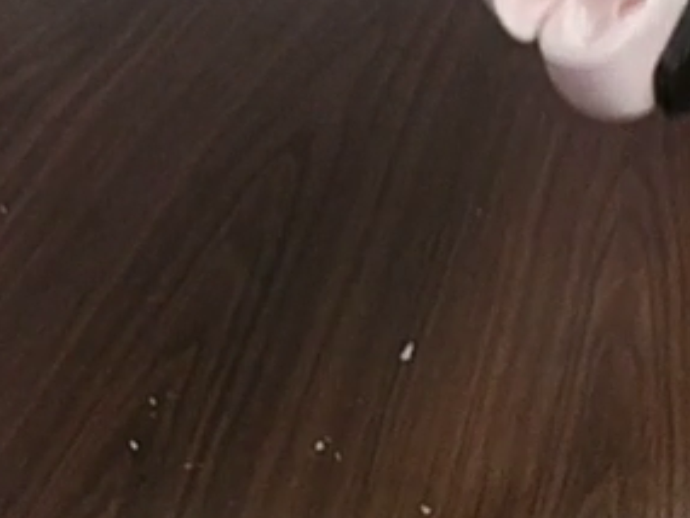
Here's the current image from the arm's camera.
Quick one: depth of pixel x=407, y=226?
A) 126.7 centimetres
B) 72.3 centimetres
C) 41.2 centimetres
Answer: C)
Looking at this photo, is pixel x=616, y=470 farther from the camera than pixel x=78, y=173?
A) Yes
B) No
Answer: B)
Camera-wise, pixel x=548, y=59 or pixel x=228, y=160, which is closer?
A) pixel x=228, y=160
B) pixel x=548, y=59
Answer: B)
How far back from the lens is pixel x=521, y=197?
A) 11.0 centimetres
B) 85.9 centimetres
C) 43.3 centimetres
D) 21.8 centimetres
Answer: C)
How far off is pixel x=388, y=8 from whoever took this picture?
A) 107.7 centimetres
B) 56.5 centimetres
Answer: B)
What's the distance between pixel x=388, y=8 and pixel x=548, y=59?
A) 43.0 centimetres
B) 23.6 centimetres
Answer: A)
